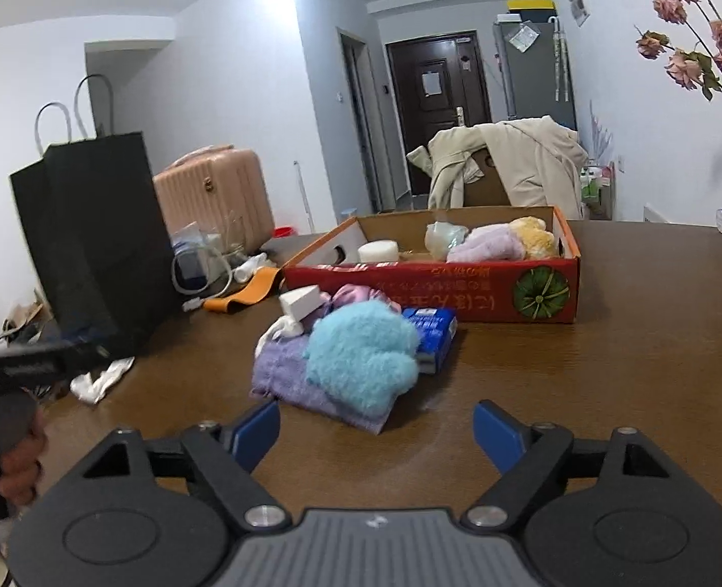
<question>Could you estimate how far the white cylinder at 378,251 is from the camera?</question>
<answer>I'd estimate 21.9 inches.</answer>
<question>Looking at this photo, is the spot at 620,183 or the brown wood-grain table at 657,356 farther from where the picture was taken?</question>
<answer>That's the spot at 620,183.</answer>
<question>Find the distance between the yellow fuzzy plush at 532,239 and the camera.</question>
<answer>I'd estimate 17.1 inches.</answer>
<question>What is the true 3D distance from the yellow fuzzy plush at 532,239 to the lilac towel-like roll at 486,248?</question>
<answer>I get 2.5 inches.</answer>
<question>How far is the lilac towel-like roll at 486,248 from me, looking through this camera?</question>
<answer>Roughly 17.0 inches from the viewpoint.</answer>
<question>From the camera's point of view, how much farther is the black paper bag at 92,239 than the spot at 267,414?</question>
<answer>The black paper bag at 92,239 is farther by 12.0 inches.</answer>
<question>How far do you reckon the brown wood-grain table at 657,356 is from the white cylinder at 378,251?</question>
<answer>15.7 inches</answer>
